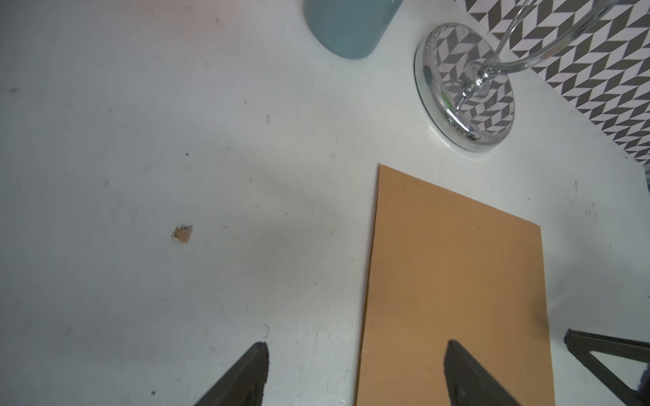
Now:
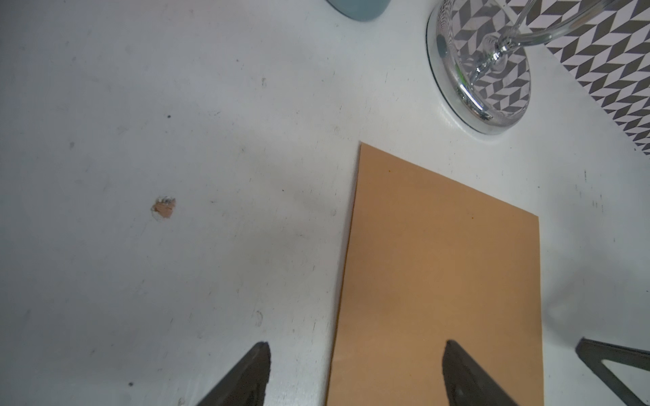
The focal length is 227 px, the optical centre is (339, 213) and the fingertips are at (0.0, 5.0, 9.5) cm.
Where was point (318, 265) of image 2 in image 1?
[320, 280]
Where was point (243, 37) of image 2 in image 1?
[249, 81]
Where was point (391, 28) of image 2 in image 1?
[381, 62]
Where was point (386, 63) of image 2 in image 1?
[377, 93]
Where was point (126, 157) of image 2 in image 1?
[150, 191]
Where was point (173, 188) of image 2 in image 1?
[190, 216]
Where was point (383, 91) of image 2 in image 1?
[376, 119]
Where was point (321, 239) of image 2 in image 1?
[322, 255]
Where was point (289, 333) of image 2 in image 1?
[293, 344]
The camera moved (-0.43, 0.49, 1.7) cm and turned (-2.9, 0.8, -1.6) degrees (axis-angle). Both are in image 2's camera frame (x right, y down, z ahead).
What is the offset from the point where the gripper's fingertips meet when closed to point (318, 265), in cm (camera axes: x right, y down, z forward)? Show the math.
Match in image 1: (320, 280)
Lens distortion: small
Corrected for the turn = (320, 280) rotated by (2.9, -0.8, 1.6) degrees = (315, 267)
Shift in x = 315 - 318 = -3 px, too small to triangulate
Depth ≈ 15.9 cm
Right of the camera ≈ -1.5 cm
Down from the camera ≈ 3.4 cm
Offset = (right, down, depth) - fingertips = (-1.5, 3.4, 15.9) - (0.0, 5.0, 9.5) = (-1.5, -1.6, 6.4) cm
Would the fingertips close on that exact spot? no
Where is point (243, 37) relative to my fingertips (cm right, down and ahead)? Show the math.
Match in image 1: (249, 81)
Lens distortion: small, but non-square pixels can throw off triangulation
Depth ≈ 16.0 cm
Right of the camera ≈ -6.8 cm
Down from the camera ≈ -11.7 cm
Offset = (right, down, depth) - fingertips = (-6.8, -11.7, 16.0) - (0.0, 5.0, 9.5) = (-6.8, -16.7, 6.5) cm
Would the fingertips close on that exact spot? no
